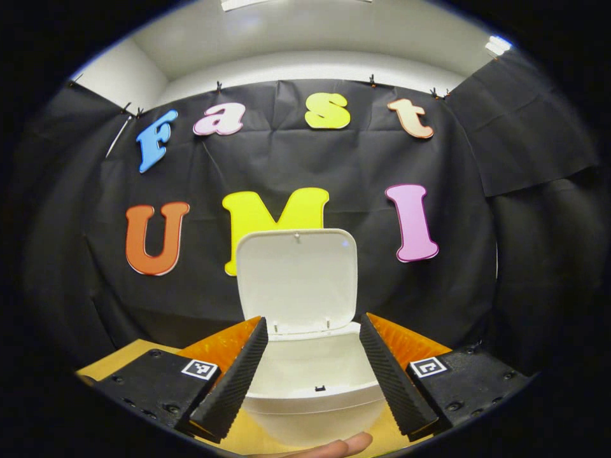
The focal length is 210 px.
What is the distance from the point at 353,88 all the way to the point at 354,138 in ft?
1.15

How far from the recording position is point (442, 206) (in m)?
0.58

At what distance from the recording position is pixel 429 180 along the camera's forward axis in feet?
1.96

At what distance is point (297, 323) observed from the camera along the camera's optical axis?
266 mm

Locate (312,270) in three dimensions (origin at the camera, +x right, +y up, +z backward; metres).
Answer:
(0.010, -0.063, -0.270)

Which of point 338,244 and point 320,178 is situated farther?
point 320,178

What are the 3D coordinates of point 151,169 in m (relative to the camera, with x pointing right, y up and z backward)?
(-0.589, 0.261, -0.581)

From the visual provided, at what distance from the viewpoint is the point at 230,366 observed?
0.239 ft

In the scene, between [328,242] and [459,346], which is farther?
[459,346]

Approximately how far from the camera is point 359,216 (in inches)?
24.05

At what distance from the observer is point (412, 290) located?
56.8 centimetres

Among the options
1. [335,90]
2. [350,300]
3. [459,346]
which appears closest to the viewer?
[350,300]

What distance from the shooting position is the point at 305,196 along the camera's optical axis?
618 millimetres

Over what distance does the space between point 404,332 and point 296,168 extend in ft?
2.06

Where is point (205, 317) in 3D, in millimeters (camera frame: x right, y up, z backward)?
(-314, -306, -518)

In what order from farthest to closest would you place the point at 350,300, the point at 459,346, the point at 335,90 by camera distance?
the point at 335,90 > the point at 459,346 > the point at 350,300

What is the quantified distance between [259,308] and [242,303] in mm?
27

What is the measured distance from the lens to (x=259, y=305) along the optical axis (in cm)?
26.4

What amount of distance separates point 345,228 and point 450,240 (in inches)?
14.93

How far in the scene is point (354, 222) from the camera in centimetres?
60.6

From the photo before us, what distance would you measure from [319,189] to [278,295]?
1.464 feet

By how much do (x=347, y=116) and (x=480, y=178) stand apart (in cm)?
59.3

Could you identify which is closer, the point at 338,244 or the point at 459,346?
the point at 338,244
